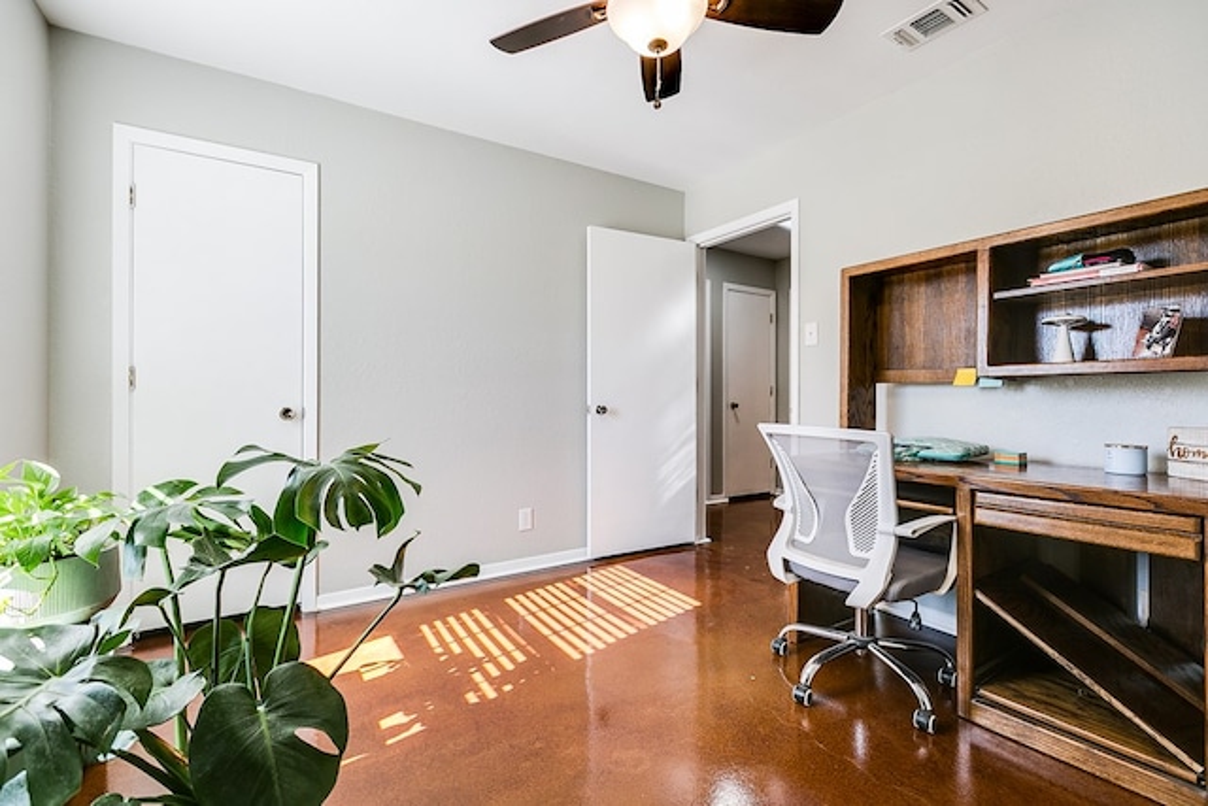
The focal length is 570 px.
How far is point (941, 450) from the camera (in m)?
2.240
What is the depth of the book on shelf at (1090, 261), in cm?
186.9
